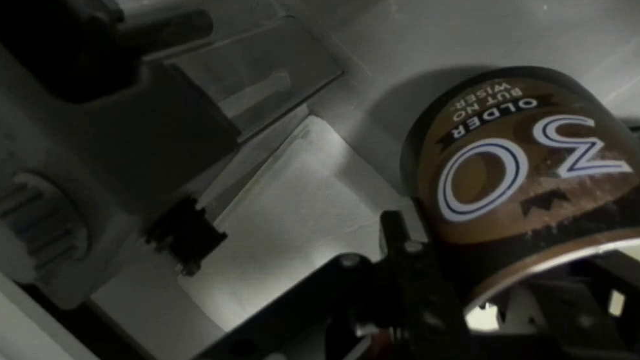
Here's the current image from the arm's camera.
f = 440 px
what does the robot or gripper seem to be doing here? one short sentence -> it seems to be picking up or placing a mug next to a grey machine.
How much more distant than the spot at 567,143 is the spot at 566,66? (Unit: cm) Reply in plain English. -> I'd say 6.4 cm.
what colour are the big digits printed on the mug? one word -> white
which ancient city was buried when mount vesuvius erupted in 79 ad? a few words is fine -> pompeii, in roman italy
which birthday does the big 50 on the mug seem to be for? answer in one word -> 30th
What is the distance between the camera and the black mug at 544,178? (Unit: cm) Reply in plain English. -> 11.7 cm or so.
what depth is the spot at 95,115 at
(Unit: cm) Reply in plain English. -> Approximately 12.5 cm.
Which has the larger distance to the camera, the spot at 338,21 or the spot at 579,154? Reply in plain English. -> It's the spot at 338,21.
